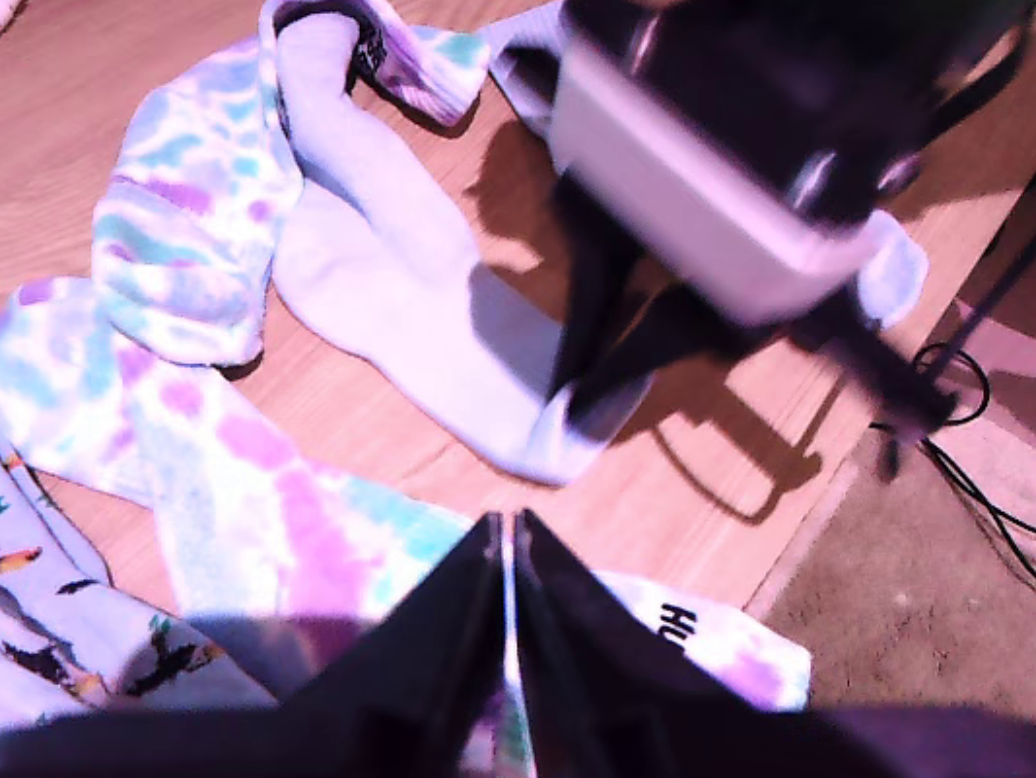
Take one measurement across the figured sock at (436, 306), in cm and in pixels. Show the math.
Physical size ≈ 18.1 cm
Opposite edges: (287, 123), (575, 476)
Size in the image = √((575 − 287)² + (476 − 123)²) = 456 px
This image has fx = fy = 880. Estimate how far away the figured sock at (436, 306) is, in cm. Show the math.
Depth = focal length × physical size / size in the image = 880 × 18.1 / 456 = 34.9 cm
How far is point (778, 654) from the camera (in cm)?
28.3
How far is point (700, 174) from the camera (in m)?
0.166
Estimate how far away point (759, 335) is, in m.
0.244
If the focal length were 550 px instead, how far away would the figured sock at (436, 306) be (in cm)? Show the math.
Depth = focal length × physical size / size in the image = 550 × 18.1 / 456 = 21.8 cm
